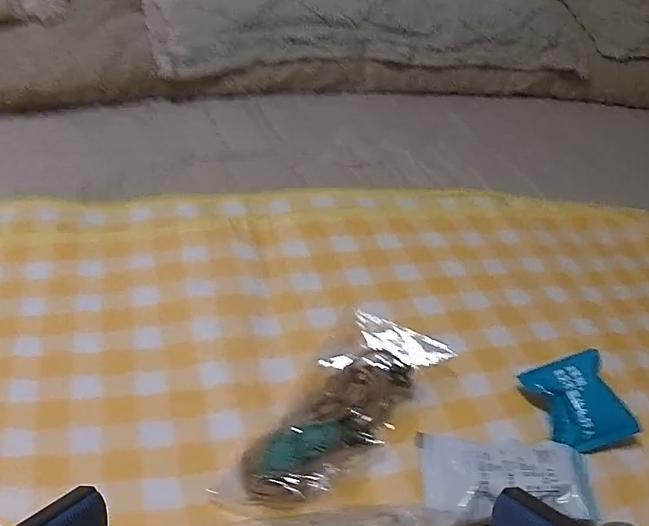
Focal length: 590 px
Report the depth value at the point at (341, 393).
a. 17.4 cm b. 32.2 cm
b.
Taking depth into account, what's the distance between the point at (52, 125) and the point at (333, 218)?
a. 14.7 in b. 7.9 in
a.
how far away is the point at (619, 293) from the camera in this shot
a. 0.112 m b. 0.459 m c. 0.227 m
b.
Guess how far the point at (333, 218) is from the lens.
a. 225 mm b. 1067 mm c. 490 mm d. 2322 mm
c.
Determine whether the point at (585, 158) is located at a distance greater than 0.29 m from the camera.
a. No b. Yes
b.
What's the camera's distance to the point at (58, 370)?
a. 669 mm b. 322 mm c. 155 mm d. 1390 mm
b.
